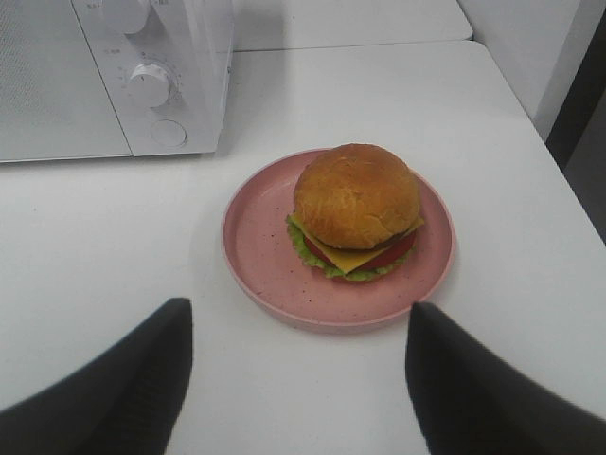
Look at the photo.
How far must I push the gripper forward so the fingertips line up with the pink speckled plate seen at (261, 246)?
Still 300mm.
What's the straight-line gap from fingertip to the burger seen at (357, 206)?
Estimated at 236mm.
Left or right of the gripper: the pink speckled plate seen at (261, 246)?
Left.
